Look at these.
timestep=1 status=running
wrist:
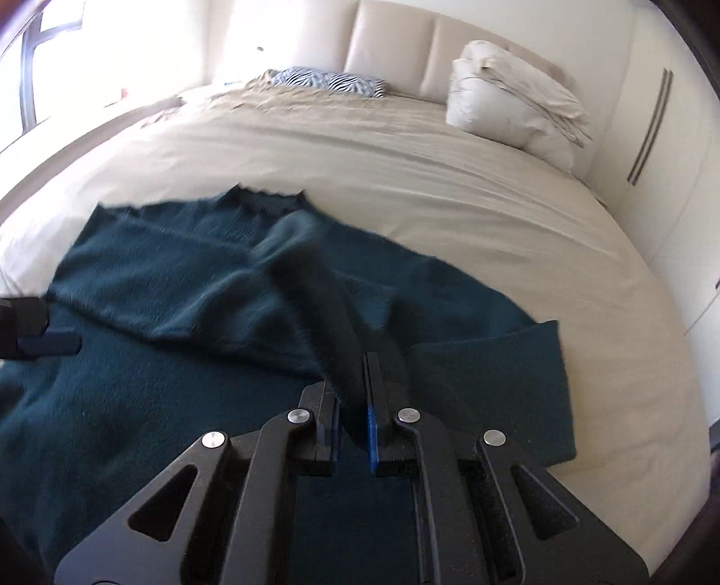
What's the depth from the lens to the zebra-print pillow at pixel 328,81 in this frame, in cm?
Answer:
111.1 cm
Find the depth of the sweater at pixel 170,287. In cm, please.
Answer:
18.3 cm
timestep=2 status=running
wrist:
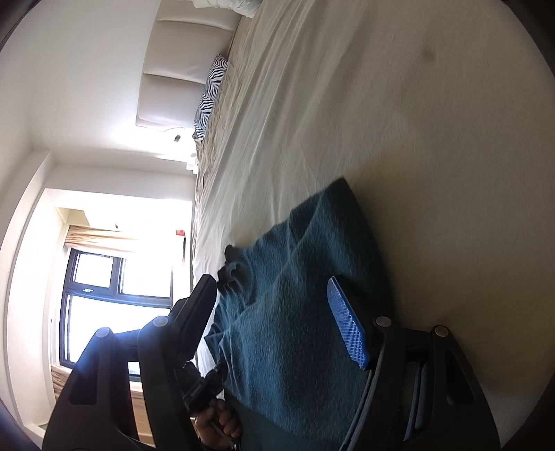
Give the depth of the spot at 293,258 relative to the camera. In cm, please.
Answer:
16.3 cm
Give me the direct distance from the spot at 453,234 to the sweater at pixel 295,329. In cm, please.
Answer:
12.7 cm
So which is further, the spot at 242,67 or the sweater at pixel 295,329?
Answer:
the spot at 242,67
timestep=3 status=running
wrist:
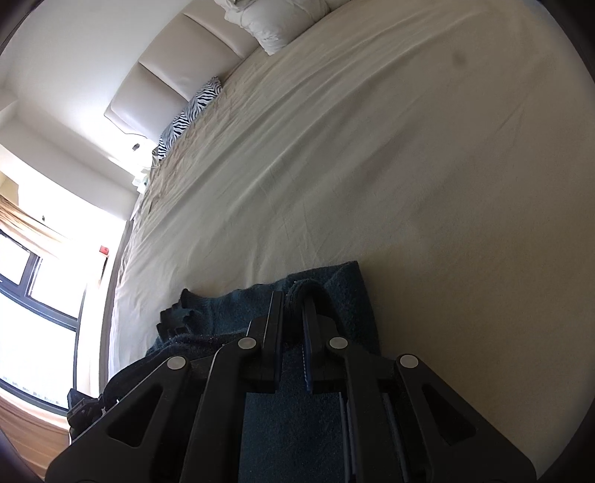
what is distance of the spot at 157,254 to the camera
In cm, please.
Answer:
46.6 cm
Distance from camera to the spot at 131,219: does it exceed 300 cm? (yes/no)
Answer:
no
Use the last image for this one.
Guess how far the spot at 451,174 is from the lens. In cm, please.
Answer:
14.2 cm
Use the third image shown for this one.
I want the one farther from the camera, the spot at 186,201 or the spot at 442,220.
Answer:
the spot at 186,201
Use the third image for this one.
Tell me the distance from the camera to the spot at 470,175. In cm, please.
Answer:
13.1 cm
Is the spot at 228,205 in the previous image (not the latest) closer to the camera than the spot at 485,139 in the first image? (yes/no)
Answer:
yes
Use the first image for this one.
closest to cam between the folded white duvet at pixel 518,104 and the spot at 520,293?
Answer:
the spot at 520,293
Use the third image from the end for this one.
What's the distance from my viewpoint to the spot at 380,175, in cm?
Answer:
42.8 cm
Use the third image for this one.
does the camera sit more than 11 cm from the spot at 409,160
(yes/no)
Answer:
yes
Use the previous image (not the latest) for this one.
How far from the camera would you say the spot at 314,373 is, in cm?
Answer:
12.3 cm
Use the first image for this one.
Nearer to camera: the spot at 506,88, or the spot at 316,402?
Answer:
the spot at 316,402
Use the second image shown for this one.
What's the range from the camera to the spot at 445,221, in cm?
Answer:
7.4 cm
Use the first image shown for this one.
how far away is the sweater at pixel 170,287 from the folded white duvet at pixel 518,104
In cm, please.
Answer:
118.1 cm
